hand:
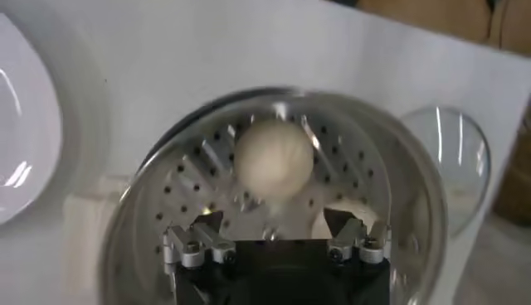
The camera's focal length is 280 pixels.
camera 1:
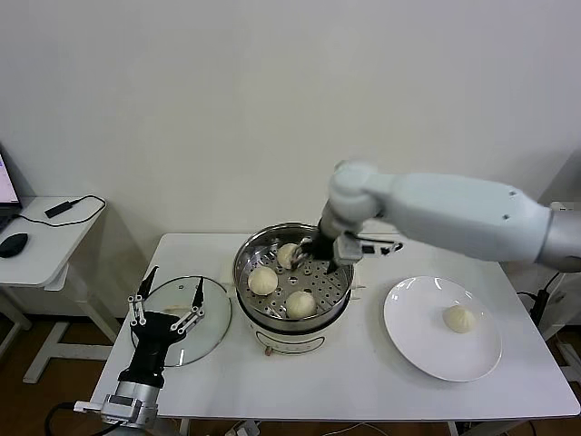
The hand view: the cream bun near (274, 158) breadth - 0.071 m.
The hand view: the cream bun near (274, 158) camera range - 0.227 m.
